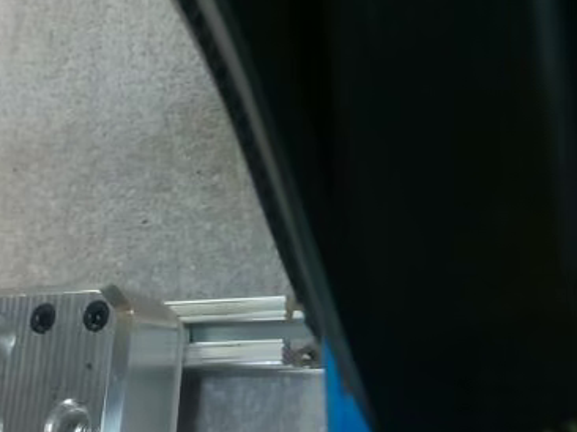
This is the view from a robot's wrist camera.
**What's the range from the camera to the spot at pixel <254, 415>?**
around 34.3 centimetres

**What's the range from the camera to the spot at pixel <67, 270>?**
around 40.3 centimetres

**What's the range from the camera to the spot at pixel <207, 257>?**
around 37.2 centimetres

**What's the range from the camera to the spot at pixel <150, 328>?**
around 32.4 centimetres

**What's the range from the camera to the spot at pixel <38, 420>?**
around 31.6 centimetres

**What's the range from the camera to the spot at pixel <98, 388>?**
around 30.8 centimetres

